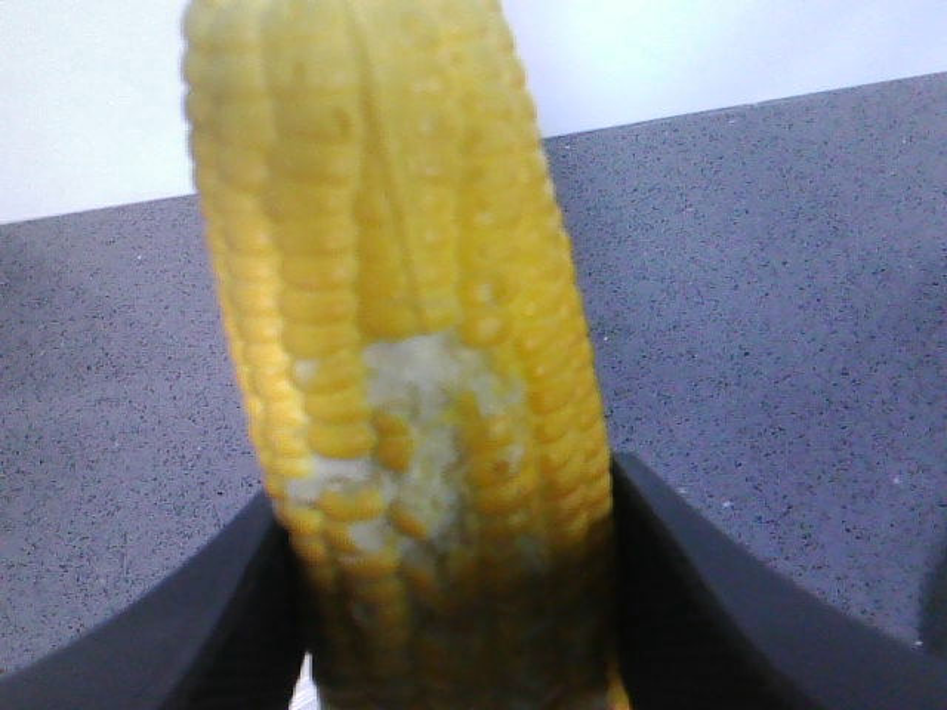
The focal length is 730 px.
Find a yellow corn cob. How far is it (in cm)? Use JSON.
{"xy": [389, 243], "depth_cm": 8.2}
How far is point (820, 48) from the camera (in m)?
0.467
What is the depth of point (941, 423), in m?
0.398
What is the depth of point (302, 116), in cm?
7.8
